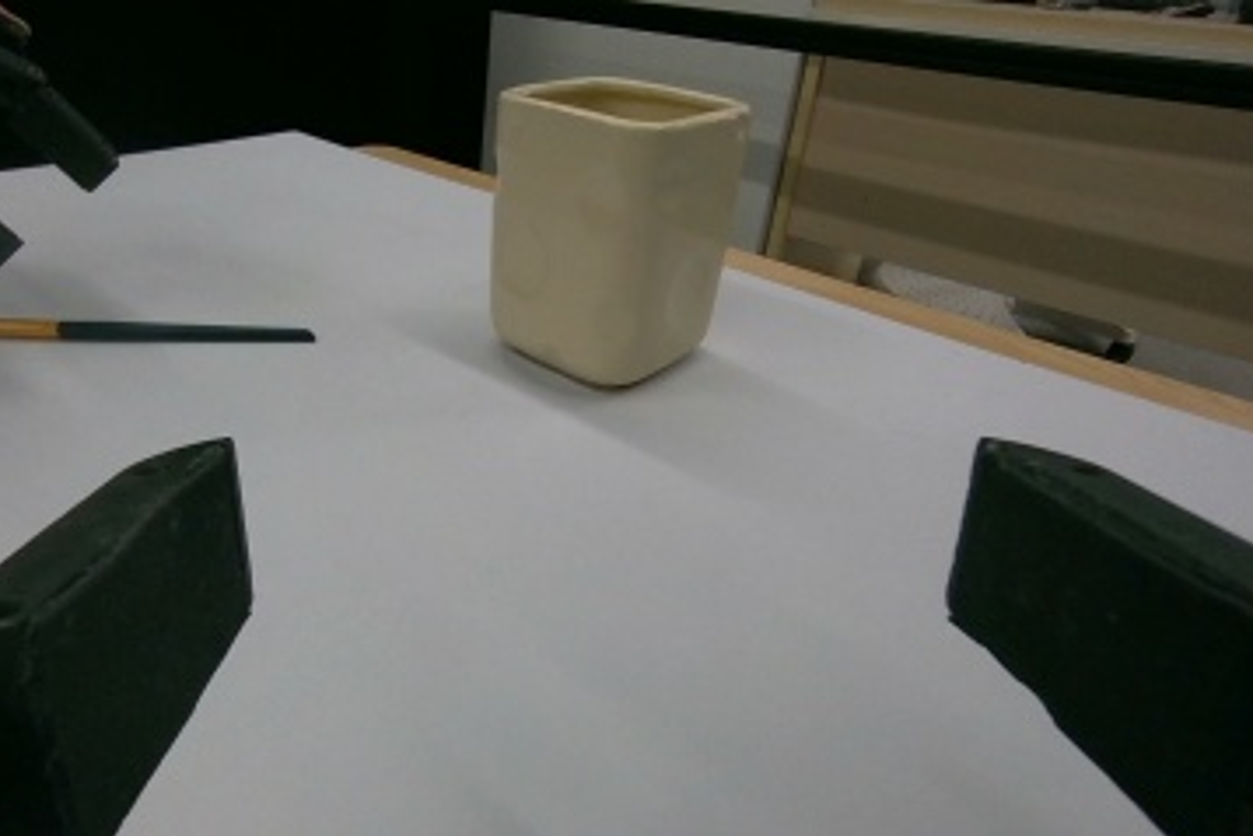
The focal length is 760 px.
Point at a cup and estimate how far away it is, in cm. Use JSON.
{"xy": [614, 225], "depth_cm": 27.2}
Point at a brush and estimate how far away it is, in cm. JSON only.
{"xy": [120, 327], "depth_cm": 33.1}
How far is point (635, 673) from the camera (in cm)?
19.2
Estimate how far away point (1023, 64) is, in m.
0.90
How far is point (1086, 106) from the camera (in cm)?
112.6
